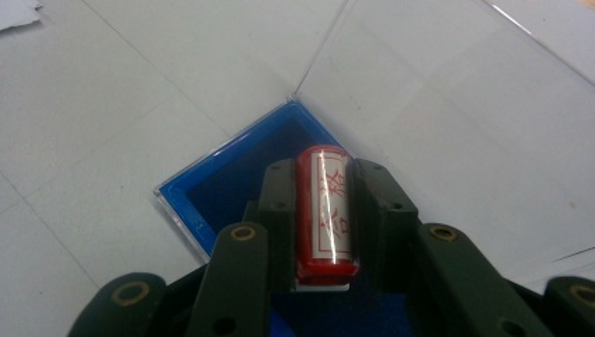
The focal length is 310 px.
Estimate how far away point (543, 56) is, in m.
0.229
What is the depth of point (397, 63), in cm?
20.6
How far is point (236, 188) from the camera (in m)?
0.144
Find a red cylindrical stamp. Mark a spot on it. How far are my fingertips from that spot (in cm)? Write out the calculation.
Where the fingertips would meet: pixel (321, 185), depth ≈ 11.2 cm
Red cylindrical stamp: pixel (327, 268), depth ≈ 8.5 cm
Forward = object depth − fingertip depth = 8.5 − 11.2 = -2.7 cm
Right of the fingertips ≈ 0.0 cm
Down from the fingertips ≈ 2.2 cm
Straight-line distance = √(forward² + right² + down²) = √((-2.7)² + 0.0² + 2.2²) = 3.5 cm
